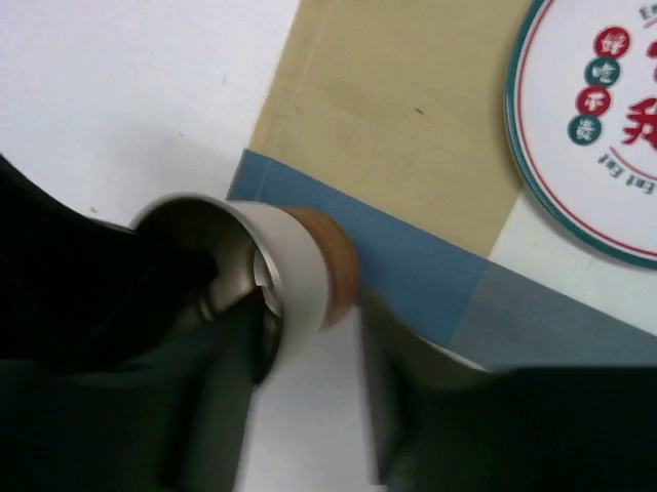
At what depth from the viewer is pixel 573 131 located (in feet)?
0.782

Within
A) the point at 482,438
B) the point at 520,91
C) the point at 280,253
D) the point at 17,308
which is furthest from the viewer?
the point at 520,91

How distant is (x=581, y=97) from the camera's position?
23.6 cm

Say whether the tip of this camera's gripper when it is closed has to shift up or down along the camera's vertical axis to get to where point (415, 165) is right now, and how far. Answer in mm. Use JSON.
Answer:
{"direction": "up", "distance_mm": 73}

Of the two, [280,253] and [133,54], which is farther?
[133,54]

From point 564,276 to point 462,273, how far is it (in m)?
0.061

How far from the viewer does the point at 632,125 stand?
0.758 ft

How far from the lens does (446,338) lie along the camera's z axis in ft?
0.883

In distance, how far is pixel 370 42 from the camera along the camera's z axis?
262 mm

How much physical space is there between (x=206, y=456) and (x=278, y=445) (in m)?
0.259

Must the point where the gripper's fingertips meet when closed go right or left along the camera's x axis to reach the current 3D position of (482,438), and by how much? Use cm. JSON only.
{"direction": "right", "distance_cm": 2.1}

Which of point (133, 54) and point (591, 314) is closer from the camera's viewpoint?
point (591, 314)

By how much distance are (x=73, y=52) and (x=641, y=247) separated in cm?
42.7

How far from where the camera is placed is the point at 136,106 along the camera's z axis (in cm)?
31.0

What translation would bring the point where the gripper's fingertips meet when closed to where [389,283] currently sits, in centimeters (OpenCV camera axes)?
(4.8, 0.5, 12.5)

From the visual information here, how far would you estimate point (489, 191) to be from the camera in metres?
0.254

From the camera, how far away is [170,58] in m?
0.298

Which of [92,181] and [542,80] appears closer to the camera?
[542,80]

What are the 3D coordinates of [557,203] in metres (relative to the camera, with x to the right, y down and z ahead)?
(0.133, -0.028, 0.231)

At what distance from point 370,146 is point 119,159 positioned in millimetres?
200

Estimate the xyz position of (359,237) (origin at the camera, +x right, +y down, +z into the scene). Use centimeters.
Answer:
(2.1, -1.0, 27.6)

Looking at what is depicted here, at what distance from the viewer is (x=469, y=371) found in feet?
0.256

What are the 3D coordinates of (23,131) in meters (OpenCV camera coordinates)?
(-0.260, -0.103, 0.338)

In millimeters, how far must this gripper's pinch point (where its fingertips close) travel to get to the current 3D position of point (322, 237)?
37

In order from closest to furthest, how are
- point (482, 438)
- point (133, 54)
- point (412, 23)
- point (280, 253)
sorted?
point (482, 438)
point (280, 253)
point (412, 23)
point (133, 54)

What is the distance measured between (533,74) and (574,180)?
0.069m

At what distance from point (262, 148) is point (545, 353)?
235mm
